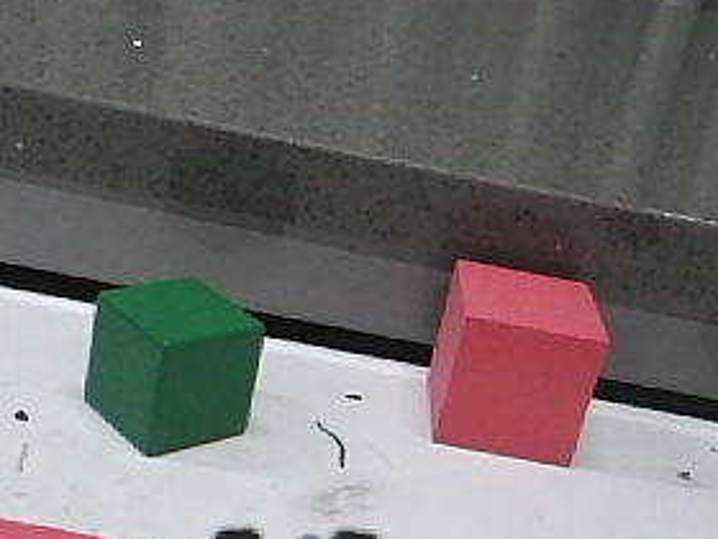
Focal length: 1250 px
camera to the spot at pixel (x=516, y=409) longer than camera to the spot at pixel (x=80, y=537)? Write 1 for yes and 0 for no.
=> 1
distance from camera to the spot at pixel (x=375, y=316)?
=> 59.1 centimeters
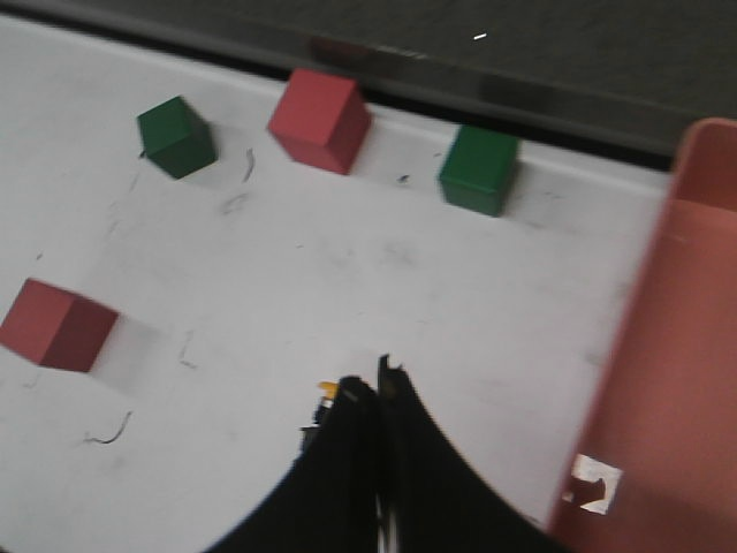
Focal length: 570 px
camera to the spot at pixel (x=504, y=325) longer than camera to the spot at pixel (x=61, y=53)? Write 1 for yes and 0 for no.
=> 0
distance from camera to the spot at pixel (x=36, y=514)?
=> 49.9 centimeters
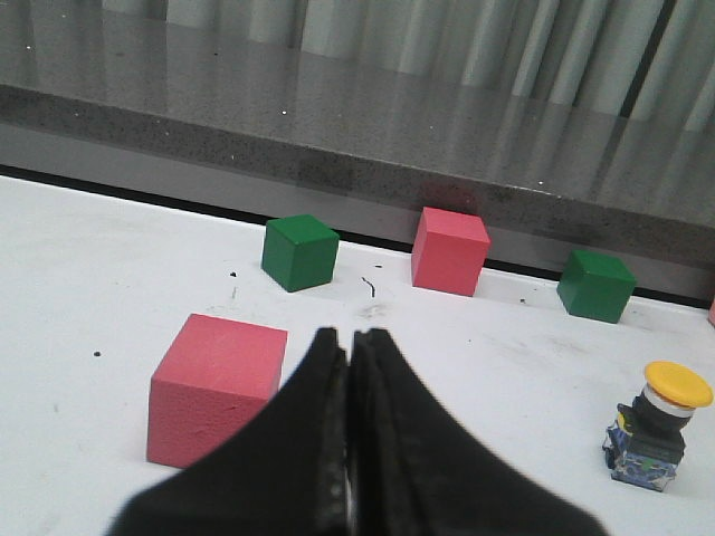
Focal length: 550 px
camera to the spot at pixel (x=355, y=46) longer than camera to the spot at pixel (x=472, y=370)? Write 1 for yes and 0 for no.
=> 1
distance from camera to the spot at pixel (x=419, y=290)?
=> 52.4 centimeters
